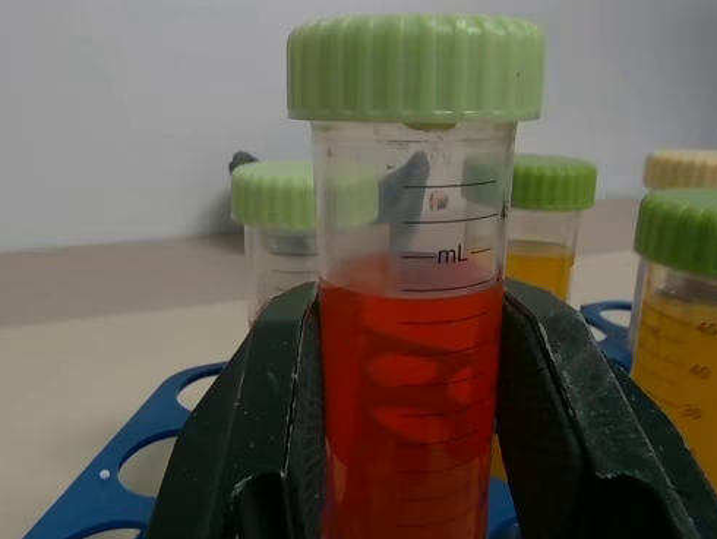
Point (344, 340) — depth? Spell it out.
eight centimetres

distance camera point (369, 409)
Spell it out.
nine centimetres

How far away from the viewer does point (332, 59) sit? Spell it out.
seven centimetres

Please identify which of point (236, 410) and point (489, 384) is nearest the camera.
point (236, 410)

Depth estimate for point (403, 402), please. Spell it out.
eight centimetres

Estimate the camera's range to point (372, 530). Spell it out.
nine centimetres

